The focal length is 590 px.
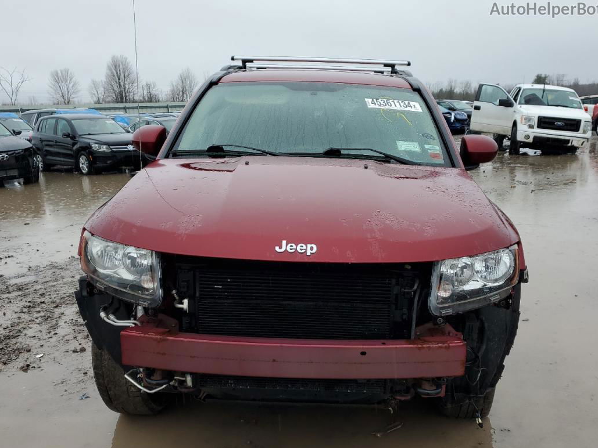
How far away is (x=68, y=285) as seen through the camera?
5200 millimetres

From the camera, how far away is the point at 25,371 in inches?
139

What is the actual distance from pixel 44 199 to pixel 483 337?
9.84 meters

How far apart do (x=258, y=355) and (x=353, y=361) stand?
34 cm

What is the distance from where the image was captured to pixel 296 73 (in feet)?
13.5

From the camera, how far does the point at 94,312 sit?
2.44 m

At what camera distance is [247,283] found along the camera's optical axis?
2.27m

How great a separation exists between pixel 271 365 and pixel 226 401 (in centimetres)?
44

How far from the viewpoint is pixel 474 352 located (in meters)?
2.35

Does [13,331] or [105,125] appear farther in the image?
[105,125]

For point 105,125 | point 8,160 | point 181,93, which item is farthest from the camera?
point 181,93

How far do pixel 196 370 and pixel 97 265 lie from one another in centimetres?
62

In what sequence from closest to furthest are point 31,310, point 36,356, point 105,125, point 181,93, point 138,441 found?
point 138,441 → point 36,356 → point 31,310 → point 105,125 → point 181,93

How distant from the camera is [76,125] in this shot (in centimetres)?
1475

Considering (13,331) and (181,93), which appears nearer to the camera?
(13,331)

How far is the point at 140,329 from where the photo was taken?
2.24 meters

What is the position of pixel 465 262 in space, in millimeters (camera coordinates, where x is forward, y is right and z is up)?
(2264, 640, -146)

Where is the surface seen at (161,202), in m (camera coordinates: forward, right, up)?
(2.48, -0.57, 0.09)

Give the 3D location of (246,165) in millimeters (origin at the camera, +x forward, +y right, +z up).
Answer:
(2909, -258, 284)

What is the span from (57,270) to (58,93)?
70621 mm

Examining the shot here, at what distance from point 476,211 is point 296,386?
3.40 ft

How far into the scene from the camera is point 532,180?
1139 centimetres
